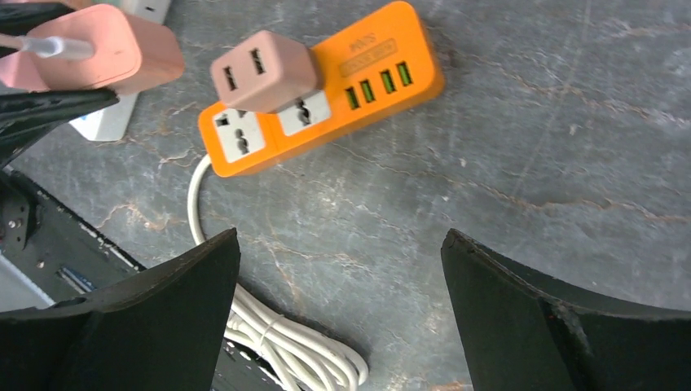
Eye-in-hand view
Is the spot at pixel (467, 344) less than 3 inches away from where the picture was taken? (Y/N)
N
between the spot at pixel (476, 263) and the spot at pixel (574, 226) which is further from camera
spot at pixel (574, 226)
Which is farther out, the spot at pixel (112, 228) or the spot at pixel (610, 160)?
spot at pixel (112, 228)
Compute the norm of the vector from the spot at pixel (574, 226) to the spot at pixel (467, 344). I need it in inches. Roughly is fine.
5
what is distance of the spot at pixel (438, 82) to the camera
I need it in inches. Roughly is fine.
7
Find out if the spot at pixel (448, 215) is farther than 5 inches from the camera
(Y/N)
Y
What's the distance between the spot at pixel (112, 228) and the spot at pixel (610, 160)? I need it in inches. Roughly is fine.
16
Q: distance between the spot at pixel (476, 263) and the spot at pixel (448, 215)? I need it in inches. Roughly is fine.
4
